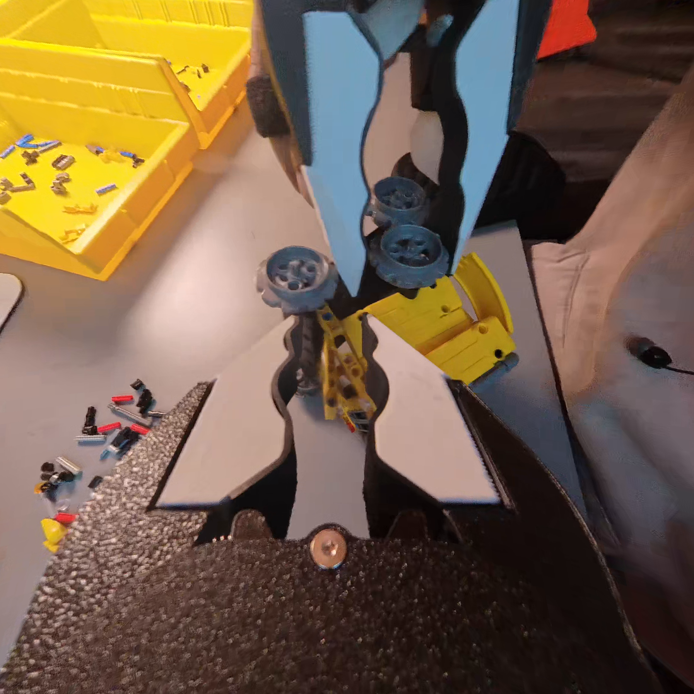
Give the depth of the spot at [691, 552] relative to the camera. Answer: 7.8 in
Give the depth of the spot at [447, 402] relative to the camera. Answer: 3.5 in
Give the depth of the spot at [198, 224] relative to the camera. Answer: 13.8 in
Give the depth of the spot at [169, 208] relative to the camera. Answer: 14.3 in
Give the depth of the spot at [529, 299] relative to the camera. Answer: 11.8 in
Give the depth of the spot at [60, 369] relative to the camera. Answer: 10.8 in
